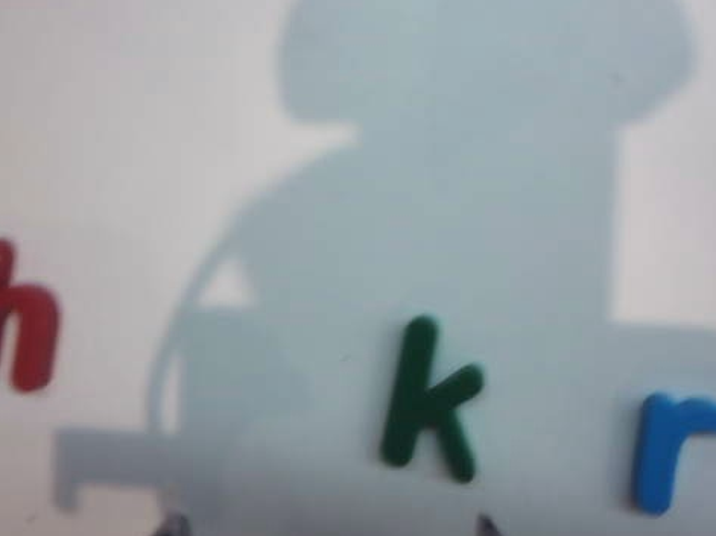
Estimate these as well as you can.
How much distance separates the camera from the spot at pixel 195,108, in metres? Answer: 0.153 m.
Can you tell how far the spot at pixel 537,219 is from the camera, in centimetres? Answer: 14.1 cm.
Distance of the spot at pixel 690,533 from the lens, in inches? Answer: 5.5 in.
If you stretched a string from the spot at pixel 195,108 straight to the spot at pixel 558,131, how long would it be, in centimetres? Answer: 7.8 cm.
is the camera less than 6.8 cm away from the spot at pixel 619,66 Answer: No.
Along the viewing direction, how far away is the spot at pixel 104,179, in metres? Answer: 0.158 m.
